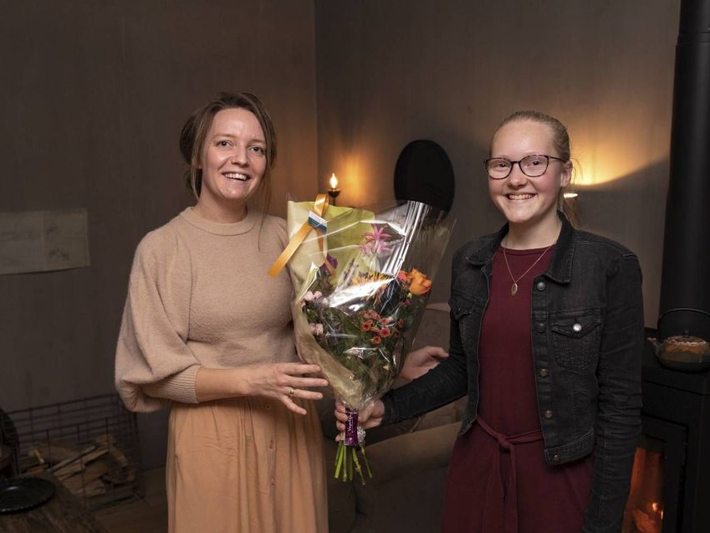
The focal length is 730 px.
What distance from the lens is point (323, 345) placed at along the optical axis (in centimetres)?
154

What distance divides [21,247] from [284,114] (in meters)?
1.91

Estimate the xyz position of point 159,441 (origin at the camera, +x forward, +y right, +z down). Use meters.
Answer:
(4.68, -1.26, 1.12)

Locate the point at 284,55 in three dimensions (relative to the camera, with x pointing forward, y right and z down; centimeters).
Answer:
(494, -48, -143)

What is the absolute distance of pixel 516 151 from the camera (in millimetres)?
1476

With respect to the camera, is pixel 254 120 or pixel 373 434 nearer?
pixel 254 120

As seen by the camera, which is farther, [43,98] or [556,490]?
[43,98]

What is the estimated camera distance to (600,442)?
146 centimetres

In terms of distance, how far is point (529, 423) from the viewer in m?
1.53

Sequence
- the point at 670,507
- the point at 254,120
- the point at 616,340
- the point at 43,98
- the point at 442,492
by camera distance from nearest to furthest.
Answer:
the point at 616,340
the point at 254,120
the point at 670,507
the point at 442,492
the point at 43,98

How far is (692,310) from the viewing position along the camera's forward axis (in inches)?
91.6

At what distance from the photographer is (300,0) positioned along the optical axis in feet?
16.4

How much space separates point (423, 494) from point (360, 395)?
1259mm

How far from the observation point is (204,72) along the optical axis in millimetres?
4625

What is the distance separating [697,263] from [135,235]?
324 cm

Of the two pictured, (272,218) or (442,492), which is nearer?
(272,218)

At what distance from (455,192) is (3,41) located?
260 centimetres

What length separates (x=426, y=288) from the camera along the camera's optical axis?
160cm

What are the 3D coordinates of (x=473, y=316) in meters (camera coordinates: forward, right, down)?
(1.59, 0.26, 0.11)

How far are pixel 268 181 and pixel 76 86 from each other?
2844mm

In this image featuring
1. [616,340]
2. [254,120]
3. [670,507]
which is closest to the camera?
[616,340]

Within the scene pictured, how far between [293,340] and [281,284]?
0.52 ft

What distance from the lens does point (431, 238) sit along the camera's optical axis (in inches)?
65.3
